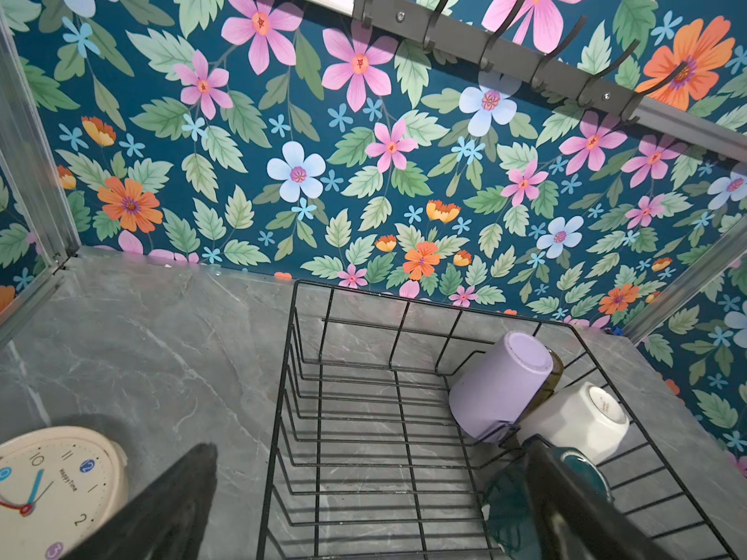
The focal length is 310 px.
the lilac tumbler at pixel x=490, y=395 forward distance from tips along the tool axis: 21.9 cm
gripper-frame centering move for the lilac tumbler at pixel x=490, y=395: right by 14.8 cm, down by 19.6 cm
